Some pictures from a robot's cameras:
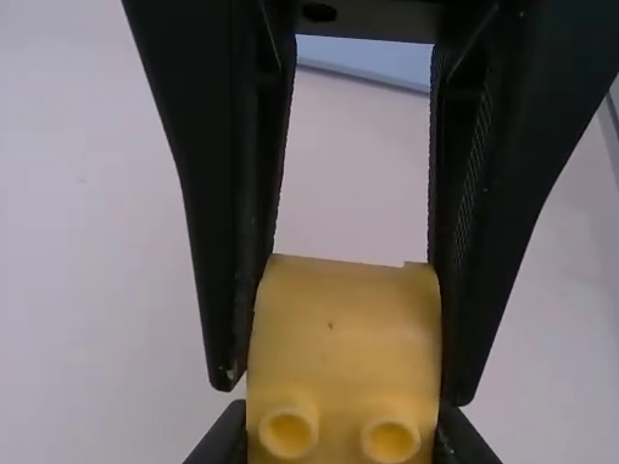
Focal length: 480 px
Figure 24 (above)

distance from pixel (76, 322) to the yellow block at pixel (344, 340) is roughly 284 mm
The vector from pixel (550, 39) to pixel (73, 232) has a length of 355 mm.
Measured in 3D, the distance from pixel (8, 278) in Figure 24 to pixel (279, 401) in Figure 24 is 315 mm.
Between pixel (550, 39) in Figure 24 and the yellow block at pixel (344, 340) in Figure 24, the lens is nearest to pixel (550, 39) in Figure 24.
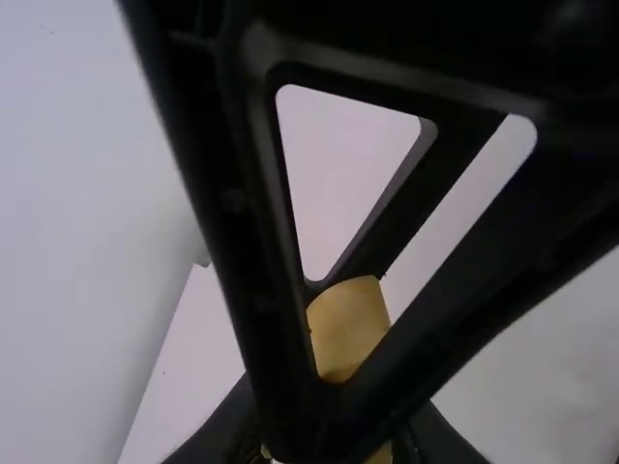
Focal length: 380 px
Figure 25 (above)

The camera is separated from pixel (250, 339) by 48 mm.
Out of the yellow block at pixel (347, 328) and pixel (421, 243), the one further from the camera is pixel (421, 243).
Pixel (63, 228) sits 353 mm from the camera.
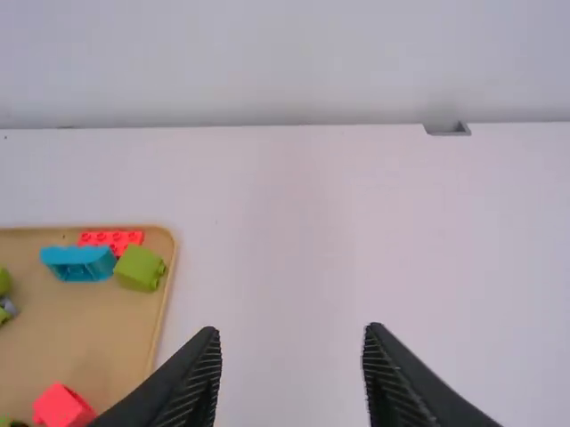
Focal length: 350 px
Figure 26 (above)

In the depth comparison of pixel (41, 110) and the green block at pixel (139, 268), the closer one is the green block at pixel (139, 268).
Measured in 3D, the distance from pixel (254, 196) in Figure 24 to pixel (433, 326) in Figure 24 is 36 mm.
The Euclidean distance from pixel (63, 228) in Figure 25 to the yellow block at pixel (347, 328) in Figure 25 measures 371 mm.
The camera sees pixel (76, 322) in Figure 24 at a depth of 309 mm.
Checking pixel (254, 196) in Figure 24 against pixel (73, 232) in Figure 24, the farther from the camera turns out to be pixel (73, 232) in Figure 24.
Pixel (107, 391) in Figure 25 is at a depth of 417 mm.
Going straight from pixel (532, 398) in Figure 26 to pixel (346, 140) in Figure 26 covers 354 mm.
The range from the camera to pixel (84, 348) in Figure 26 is 292 mm.
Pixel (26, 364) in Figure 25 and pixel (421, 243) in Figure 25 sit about 379 mm from each other.
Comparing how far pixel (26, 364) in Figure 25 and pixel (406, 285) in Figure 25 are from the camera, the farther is pixel (26, 364) in Figure 25.
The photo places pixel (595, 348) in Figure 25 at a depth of 201 mm.
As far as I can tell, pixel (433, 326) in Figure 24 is 77 mm from the camera.
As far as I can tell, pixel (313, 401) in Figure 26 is 269 mm from the camera.
